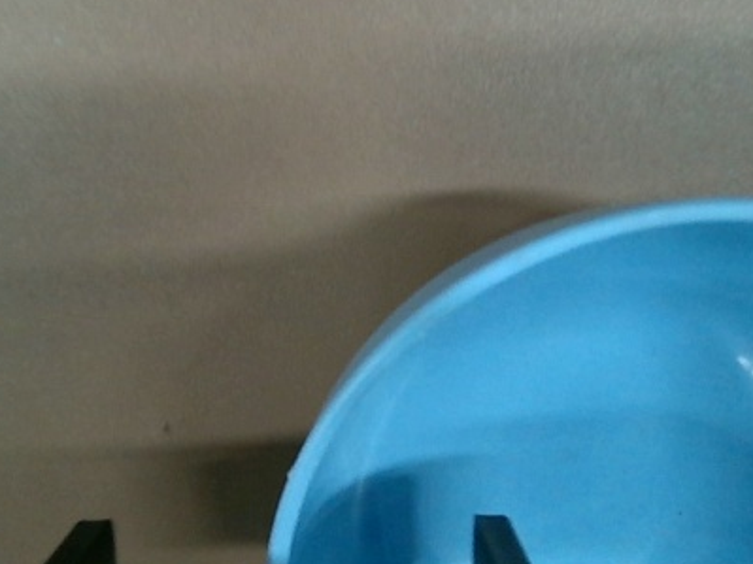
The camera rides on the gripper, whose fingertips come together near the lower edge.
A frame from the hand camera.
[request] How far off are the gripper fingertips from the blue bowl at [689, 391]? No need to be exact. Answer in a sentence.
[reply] Measured from the fingertips, the blue bowl at [689, 391] is 9 centimetres away.
